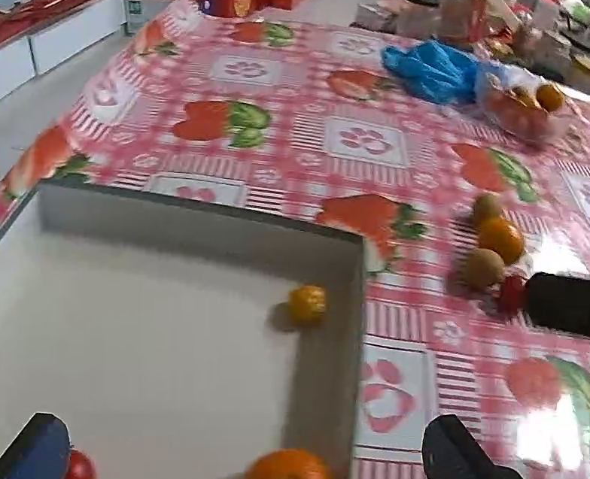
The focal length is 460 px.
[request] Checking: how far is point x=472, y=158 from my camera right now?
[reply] roughly 421 millimeters
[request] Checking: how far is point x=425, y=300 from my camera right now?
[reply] roughly 285 millimeters
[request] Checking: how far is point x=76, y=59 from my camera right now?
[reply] roughly 1742 millimeters
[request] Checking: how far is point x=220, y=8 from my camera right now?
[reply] roughly 2062 millimeters
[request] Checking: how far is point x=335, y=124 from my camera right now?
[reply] roughly 428 millimeters
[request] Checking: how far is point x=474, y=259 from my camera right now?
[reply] roughly 292 millimeters
